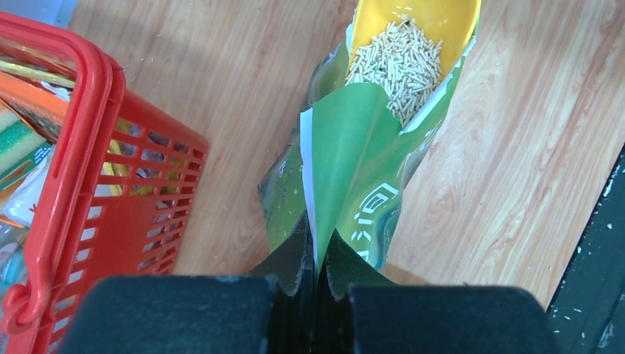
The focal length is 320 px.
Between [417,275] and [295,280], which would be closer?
[295,280]

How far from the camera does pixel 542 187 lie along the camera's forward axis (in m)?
0.379

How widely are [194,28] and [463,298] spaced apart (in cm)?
46.4

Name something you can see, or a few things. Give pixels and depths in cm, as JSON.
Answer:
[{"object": "yellow scoop", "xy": [413, 21], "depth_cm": 15.7}]

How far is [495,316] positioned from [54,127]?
0.351 m

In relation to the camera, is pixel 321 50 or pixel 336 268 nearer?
pixel 336 268

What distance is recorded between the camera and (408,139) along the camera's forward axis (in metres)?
0.146

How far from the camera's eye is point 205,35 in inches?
16.06

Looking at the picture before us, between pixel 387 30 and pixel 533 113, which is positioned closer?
pixel 387 30

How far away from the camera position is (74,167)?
16.9 centimetres

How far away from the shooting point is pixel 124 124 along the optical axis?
0.218m

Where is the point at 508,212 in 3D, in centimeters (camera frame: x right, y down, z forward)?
(23.0, 3.8, 38.2)

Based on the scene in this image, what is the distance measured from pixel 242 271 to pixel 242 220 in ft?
0.213

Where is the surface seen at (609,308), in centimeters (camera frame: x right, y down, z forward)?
(34.2, 15.1, 37.0)

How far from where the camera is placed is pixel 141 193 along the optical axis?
0.894 feet

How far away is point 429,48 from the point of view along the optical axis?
0.507 feet

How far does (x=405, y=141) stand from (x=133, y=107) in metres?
0.186

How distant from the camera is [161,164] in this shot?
0.932 ft
